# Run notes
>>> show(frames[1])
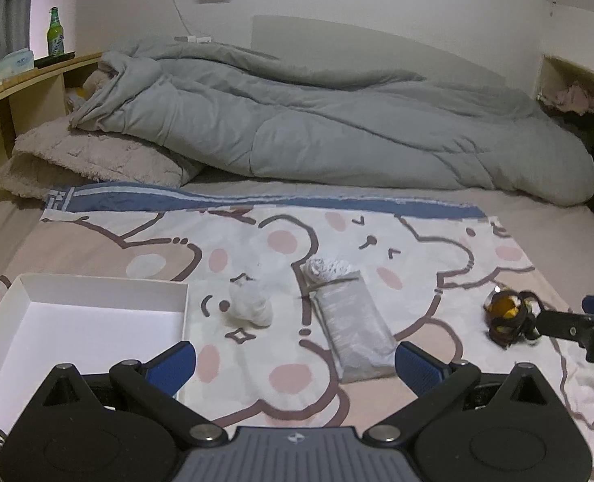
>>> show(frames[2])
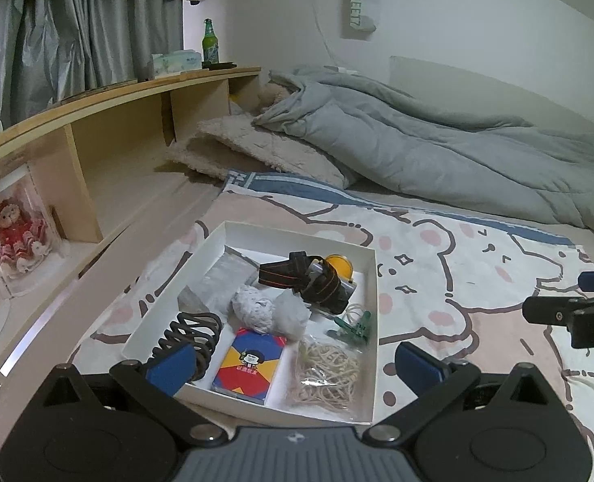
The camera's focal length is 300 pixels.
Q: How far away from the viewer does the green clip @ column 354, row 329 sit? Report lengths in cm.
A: 38.4 cm
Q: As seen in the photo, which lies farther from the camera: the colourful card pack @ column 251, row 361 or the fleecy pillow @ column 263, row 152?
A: The fleecy pillow
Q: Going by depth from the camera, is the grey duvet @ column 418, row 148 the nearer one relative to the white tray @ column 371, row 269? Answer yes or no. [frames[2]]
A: No
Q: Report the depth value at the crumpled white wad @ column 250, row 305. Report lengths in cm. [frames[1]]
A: 34.7 cm
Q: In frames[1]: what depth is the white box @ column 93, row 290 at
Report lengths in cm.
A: 32.8 cm
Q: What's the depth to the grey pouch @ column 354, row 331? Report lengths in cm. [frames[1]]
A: 33.9 cm
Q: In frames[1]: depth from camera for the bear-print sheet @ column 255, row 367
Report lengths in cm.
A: 31.1 cm
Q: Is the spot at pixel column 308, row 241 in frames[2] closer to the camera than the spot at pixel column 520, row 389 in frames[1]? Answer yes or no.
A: No
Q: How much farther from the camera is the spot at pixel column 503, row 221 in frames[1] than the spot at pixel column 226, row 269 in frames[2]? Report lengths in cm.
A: 20.7 cm
